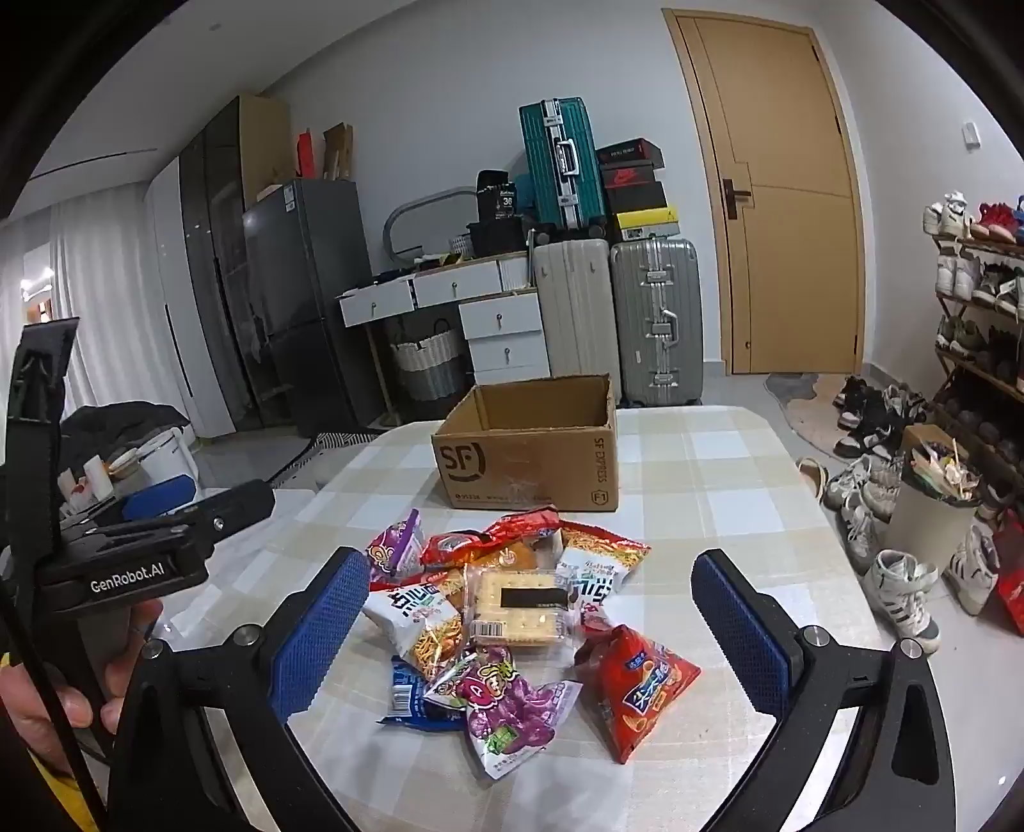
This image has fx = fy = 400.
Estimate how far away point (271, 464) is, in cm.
206.1
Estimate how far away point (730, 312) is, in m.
2.051
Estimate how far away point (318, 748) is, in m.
0.208
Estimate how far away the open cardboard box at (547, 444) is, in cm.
46.8
